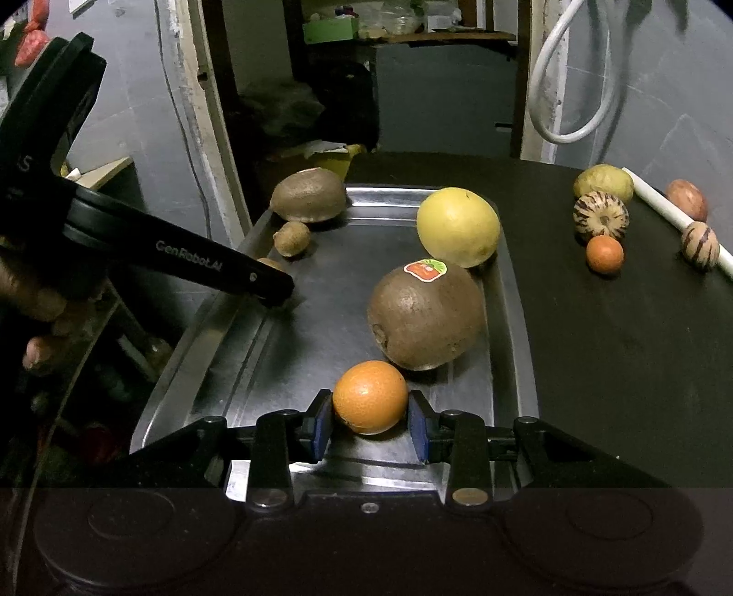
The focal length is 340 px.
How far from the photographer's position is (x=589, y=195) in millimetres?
240

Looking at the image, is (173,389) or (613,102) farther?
(613,102)

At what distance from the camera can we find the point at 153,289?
3.186ft

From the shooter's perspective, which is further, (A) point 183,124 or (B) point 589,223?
(A) point 183,124

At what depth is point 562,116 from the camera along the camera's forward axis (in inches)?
21.10

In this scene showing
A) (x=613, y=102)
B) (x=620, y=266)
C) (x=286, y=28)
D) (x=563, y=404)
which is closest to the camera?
(x=563, y=404)

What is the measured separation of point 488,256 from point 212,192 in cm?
74.2

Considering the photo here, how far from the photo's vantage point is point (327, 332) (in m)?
0.216

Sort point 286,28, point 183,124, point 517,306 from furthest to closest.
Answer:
1. point 286,28
2. point 183,124
3. point 517,306

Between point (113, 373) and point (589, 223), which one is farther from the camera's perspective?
point (113, 373)

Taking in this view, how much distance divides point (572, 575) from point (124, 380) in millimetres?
1141

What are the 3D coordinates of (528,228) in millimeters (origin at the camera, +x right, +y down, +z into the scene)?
(143, -82, 284)

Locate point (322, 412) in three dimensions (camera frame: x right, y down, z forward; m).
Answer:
(-0.018, 0.035, 0.122)

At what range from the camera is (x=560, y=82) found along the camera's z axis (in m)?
0.484

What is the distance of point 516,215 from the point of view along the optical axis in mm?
300

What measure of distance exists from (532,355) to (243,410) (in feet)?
0.566

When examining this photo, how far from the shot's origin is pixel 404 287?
0.166m

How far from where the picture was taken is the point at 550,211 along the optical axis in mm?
304

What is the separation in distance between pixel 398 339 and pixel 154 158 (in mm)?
831

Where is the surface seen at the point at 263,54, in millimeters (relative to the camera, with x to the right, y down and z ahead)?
(-563, -1359, 1325)

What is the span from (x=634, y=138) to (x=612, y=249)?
426mm

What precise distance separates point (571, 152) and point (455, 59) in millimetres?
471

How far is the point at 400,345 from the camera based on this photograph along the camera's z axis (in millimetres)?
163
